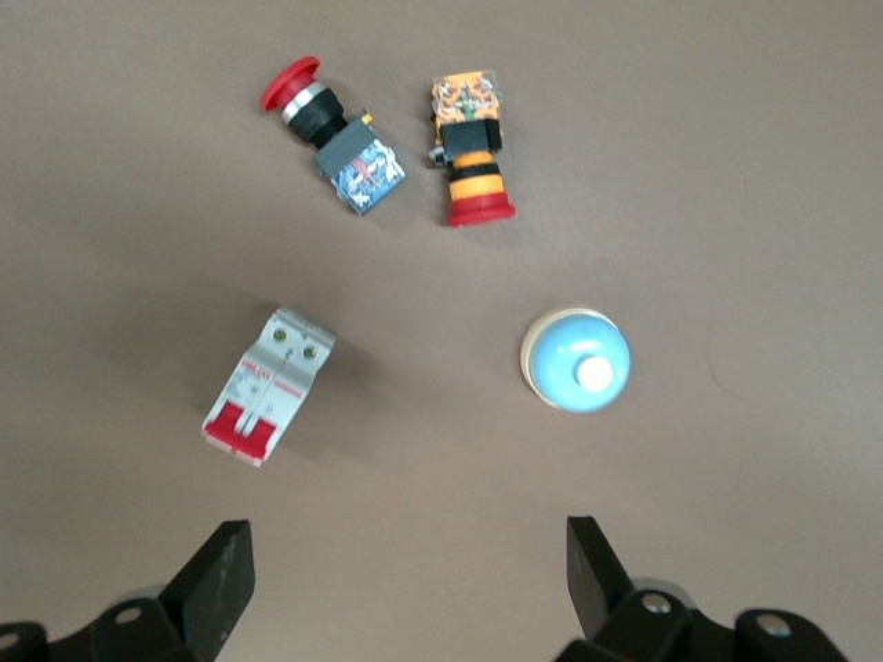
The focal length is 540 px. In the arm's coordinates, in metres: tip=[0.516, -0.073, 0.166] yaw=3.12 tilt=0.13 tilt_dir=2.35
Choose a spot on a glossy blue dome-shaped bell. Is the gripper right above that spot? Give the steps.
Glossy blue dome-shaped bell: pixel (574, 350)
Spot straight below the gripper: (397, 373)
Error right in the image ≈ 0.101 m
Error up in the image ≈ 0.018 m
Image right, in the arm's axes = (cos(yaw), sin(yaw)) = (cos(3.12), sin(3.12)) = (-1.000, 0.022)
Image up, in the arm's axes = (-sin(yaw), cos(yaw)) = (-0.022, -1.000)
Move = error right × image right + error up × image up = 0.101 × (-1.000, 0.022) + 0.018 × (-0.022, -1.000) = (-0.101, -0.016) m
New position = tip + move = (0.516, -0.073) + (-0.101, -0.016) = (0.415, -0.089) m
Length of the move = √((-0.101)² + (-0.016)²) = 0.102 m
Lined up (within 0.02 m)? 0.102 ≥ 0.02, so no
